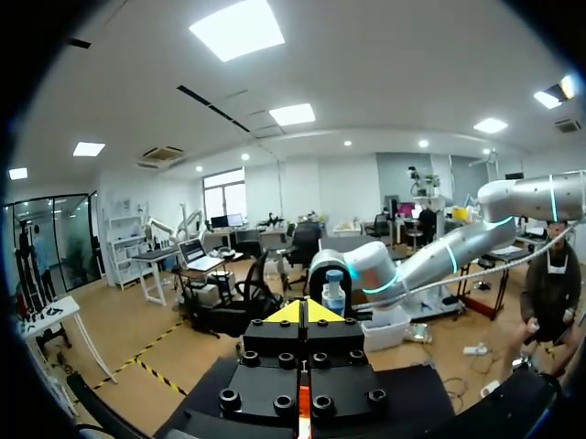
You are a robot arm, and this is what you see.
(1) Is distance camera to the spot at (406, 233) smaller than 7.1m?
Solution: Yes
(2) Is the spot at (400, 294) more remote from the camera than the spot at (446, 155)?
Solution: No
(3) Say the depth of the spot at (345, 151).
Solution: 4.58m
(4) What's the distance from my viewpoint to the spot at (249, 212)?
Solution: 5.35m
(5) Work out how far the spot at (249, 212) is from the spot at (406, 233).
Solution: 4.09m
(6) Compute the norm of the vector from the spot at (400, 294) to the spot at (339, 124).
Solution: 3.36m
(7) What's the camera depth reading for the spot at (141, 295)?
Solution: 2.39m
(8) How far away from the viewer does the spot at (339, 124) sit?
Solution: 3.07m
